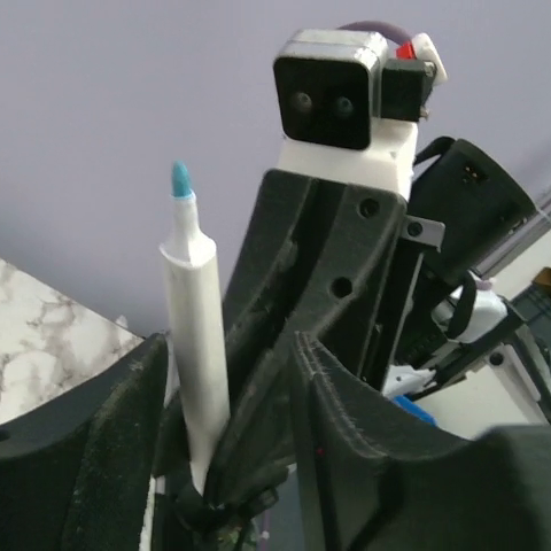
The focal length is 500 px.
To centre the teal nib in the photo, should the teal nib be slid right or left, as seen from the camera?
right
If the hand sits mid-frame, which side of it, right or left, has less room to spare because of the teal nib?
left
